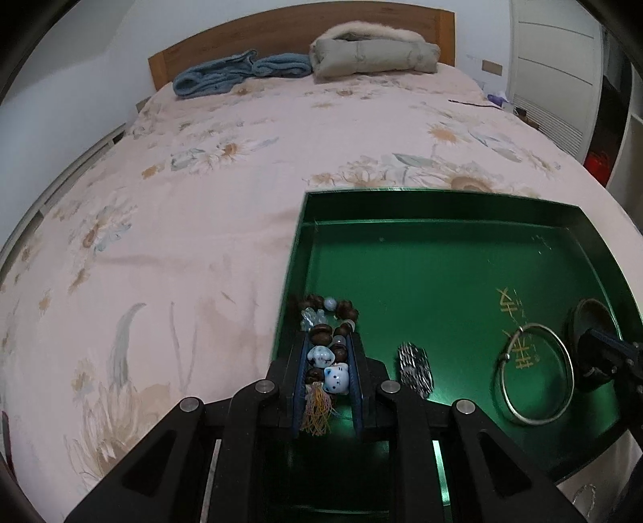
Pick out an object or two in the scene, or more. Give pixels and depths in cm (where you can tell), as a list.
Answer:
- bed (200, 181): 29.3 cm
- beaded bracelet (328, 350)
- green tray (442, 209): 19.1 cm

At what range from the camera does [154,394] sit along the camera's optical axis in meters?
0.119

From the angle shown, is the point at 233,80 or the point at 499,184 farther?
the point at 233,80

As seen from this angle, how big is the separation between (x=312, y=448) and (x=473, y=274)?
15.7cm

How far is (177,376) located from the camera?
0.420 feet

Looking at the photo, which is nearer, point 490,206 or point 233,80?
point 490,206

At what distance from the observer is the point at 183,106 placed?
0.810 m

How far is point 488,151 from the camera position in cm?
29.7

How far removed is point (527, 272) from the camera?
15.5 centimetres

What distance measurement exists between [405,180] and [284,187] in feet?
0.417

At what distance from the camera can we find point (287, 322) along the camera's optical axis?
0.128 m

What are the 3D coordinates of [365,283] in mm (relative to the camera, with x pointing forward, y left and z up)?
(168, -26, -6)

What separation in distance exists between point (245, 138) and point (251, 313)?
0.371 m

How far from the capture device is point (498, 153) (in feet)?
0.965

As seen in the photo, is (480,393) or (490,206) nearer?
(480,393)

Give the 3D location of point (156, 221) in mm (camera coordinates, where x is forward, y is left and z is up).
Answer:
(247, 211, 65)

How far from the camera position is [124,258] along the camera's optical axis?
0.212 m

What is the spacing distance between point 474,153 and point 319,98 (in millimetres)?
494
